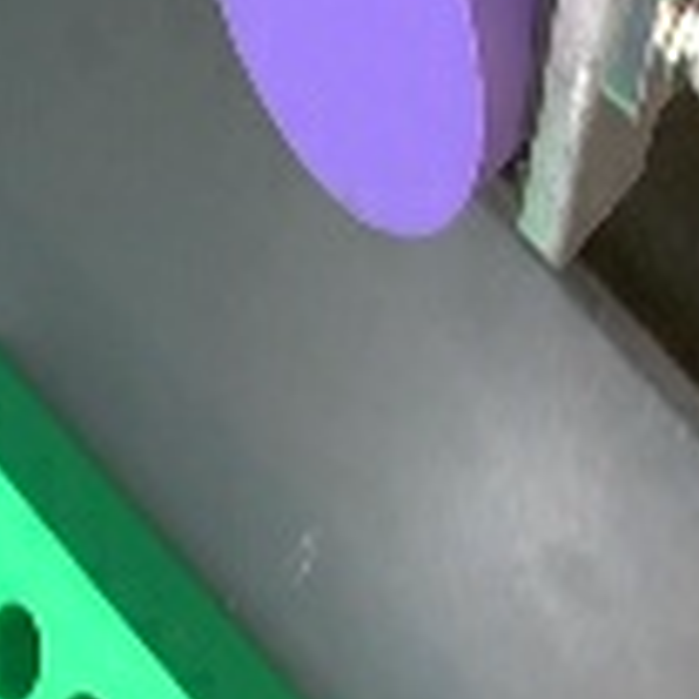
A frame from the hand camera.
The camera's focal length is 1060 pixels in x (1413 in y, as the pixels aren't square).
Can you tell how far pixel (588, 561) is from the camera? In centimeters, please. 29.5 cm
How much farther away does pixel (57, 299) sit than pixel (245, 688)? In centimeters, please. 6.6 cm
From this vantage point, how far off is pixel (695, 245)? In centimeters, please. 28.0 cm
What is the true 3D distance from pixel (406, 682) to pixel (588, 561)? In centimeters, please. 6.1 cm
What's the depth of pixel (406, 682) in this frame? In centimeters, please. 31.4 cm
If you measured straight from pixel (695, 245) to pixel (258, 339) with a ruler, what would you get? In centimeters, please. 13.7 cm
